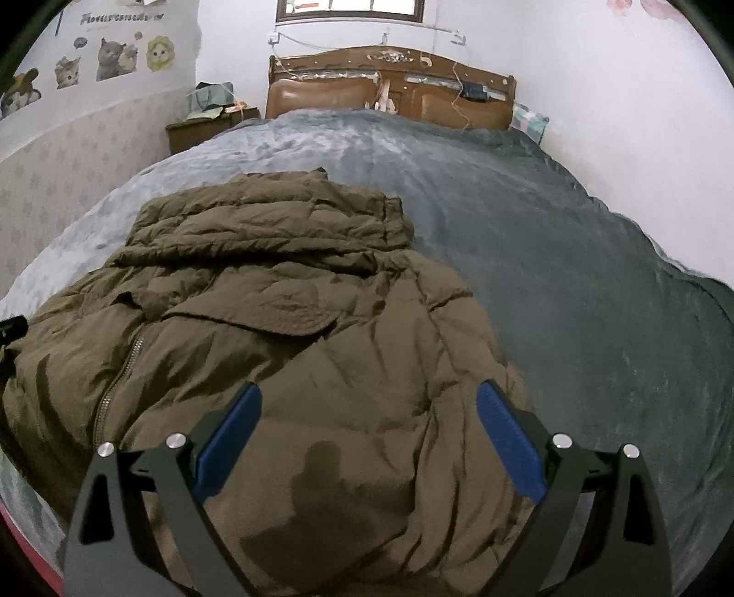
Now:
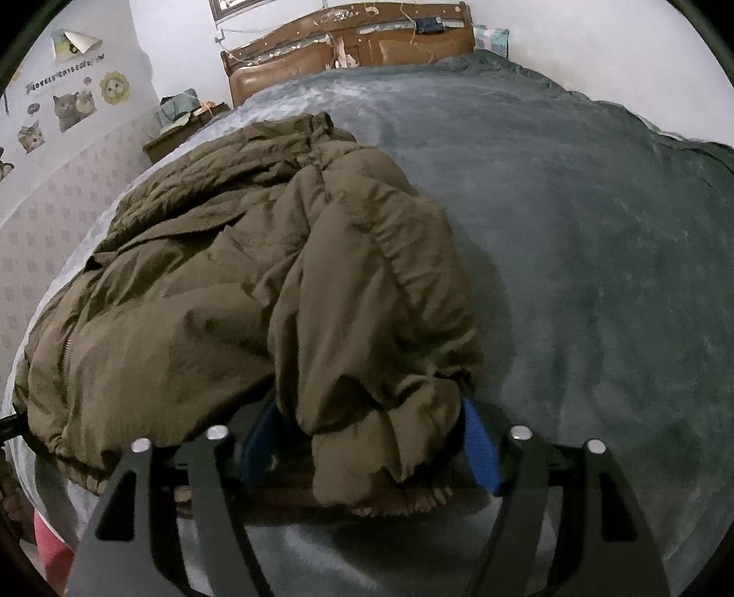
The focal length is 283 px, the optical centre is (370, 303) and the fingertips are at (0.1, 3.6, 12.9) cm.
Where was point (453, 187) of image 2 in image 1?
[508, 325]
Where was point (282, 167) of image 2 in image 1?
[360, 259]
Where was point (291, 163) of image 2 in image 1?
[369, 257]
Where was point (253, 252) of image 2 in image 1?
[368, 395]
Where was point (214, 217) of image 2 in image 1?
[299, 314]
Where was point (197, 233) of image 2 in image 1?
[287, 336]
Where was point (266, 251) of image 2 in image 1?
[387, 404]
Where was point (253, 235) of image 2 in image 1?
[361, 368]
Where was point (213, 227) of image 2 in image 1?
[305, 334]
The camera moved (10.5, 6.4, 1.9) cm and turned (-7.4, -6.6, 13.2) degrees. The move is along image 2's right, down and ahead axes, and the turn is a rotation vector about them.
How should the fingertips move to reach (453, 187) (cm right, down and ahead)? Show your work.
Match in image 1: (508, 325)
Lens distortion: too large to triangulate
Depth ≈ 25.6 cm
Right of the camera ≈ 8.2 cm
Down from the camera ≈ -11.6 cm
Offset = (right, down, depth) - fingertips = (8.2, -11.6, 25.6) - (0.1, 3.6, 12.9) = (8.1, -15.2, 12.7) cm
If I closed now, would that point be between the fingertips? no
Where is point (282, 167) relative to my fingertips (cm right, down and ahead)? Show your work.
Match in image 1: (360, 259)
Lens distortion: too large to triangulate
Depth ≈ 27.6 cm
Right of the camera ≈ -9.6 cm
Down from the camera ≈ -15.1 cm
Offset = (right, down, depth) - fingertips = (-9.6, -15.1, 27.6) - (0.1, 3.6, 12.9) = (-9.7, -18.7, 14.7) cm
If I closed now, would that point be between the fingertips? no
